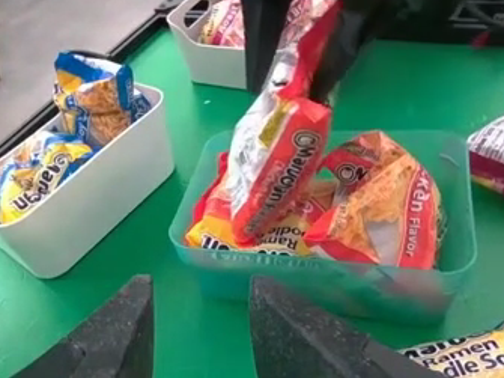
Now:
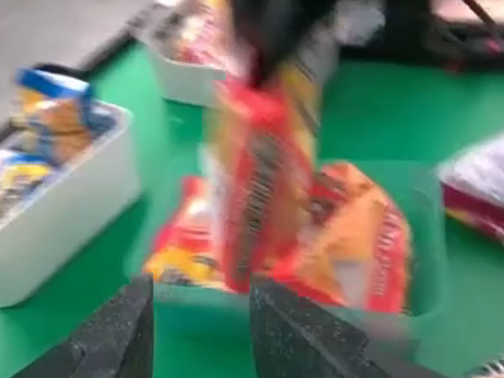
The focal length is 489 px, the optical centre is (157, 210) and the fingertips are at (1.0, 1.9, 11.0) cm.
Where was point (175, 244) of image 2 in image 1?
[213, 214]
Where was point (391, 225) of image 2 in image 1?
[422, 188]
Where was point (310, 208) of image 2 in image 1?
[342, 175]
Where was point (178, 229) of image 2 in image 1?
[215, 200]
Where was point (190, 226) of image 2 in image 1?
[226, 197]
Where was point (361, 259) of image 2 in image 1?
[393, 221]
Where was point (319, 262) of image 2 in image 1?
[353, 224]
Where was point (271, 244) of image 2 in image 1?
[304, 211]
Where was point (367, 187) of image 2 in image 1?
[398, 154]
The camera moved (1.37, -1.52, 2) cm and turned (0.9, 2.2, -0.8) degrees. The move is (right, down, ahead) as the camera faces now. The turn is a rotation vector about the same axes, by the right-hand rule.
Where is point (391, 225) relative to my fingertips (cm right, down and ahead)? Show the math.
In image 1: (422, 188)
Lens distortion: small
Corrected for the turn = (422, 188) rotated by (-0.9, -2.2, 0.8) degrees = (398, 200)
Parallax in y = 200 - 225 = -25 px
Pixels from centre = 200 - 210 = -10 px
Depth = (focal length * move down - pixels from centre * move ahead) / parallax = (489 * (-1.52) - (-10) * 2) / (-25) = (-743.28 - (-20)) / (-25) = -723.28 / (-25) = 28.9 cm
Right of the camera ≈ 14.0 cm
Down from the camera ≈ 0.9 cm
From the fingertips = (right, down, depth) - fingertips = (14.0, 0.9, 28.9) - (1.0, 1.9, 11.0) = (13.0, -1.0, 17.9) cm
Between the fingers? no
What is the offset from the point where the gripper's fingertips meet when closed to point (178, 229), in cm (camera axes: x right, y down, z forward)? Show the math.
In image 1: (215, 200)
Lens distortion: small
Corrected for the turn = (215, 200) rotated by (-0.9, -2.2, 0.8) degrees = (196, 208)
Parallax in y = 208 - 229 = -21 px
Pixels from centre = 208 - 210 = -2 px
Depth = (focal length * move down - pixels from centre * move ahead) / parallax = (489 * (-1.52) - (-2) * 2) / (-21) = (-743.28 - (-4)) / (-21) = -739.28 / (-21) = 35.2 cm
Right of the camera = (x - centre x) * depth / focal length = (178 - 157) * 35.2 / 489 = 1.5 cm
Down from the camera = (y - centre y) * depth / focal length = (229 - 210) * 35.2 / 489 = 1.4 cm
From the fingertips = (right, down, depth) - fingertips = (1.5, 1.4, 35.2) - (1.0, 1.9, 11.0) = (0.5, -0.5, 24.2) cm
Between the fingers? no
